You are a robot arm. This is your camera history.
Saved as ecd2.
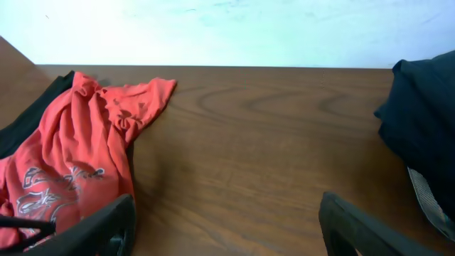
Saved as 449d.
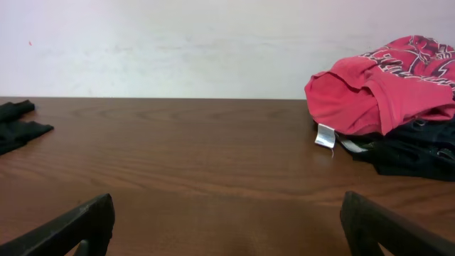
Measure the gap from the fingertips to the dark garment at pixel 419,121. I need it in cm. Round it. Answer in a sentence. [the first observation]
The Euclidean distance from the gripper fingertips to the dark garment at pixel 419,121 is 27 cm.
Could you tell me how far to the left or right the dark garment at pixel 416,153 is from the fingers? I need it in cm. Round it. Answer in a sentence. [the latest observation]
Measured left/right from the fingertips, the dark garment at pixel 416,153 sits 26 cm right.
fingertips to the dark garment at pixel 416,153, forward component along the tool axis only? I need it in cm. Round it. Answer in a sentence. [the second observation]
In the gripper's forward direction, the gap from the tips to the dark garment at pixel 416,153 measures 20 cm.
